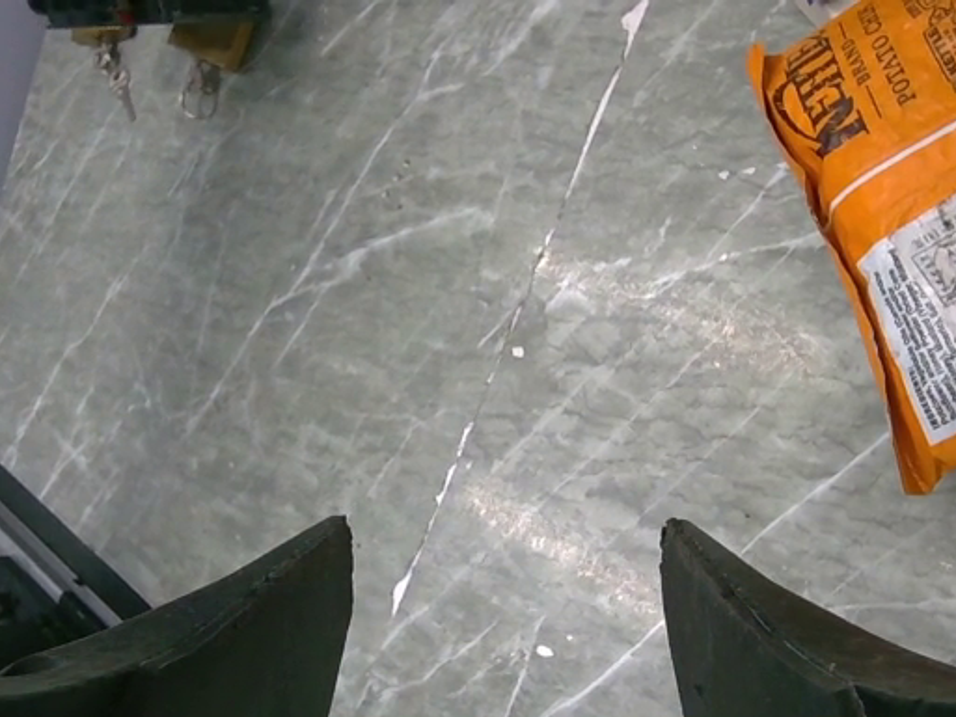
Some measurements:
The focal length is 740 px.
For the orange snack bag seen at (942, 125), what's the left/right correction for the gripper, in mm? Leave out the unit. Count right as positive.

+126

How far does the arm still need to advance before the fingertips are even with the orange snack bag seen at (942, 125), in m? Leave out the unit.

0.130

